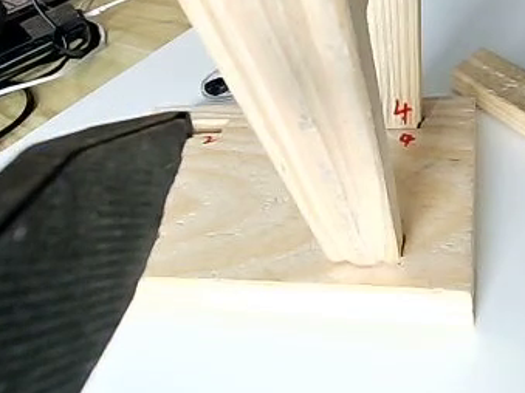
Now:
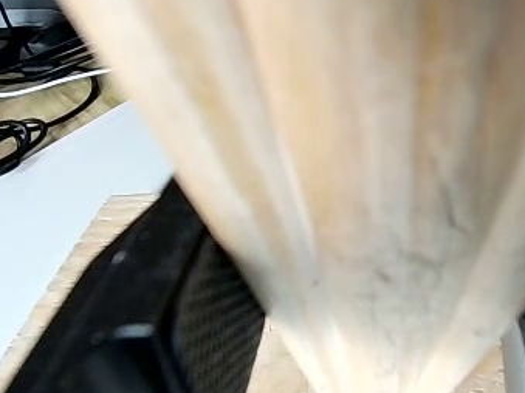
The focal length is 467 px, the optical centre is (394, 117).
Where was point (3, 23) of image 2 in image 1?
out of view
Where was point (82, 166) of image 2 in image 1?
hidden
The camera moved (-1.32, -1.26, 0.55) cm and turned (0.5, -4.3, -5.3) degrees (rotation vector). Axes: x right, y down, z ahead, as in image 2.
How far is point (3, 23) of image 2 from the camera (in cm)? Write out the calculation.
In image 1: out of view, so can't triangulate
Depth ≈ 54.0 cm
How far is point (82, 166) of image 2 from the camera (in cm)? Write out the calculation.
In image 1: hidden, so can't triangulate
Depth ≈ 36.9 cm
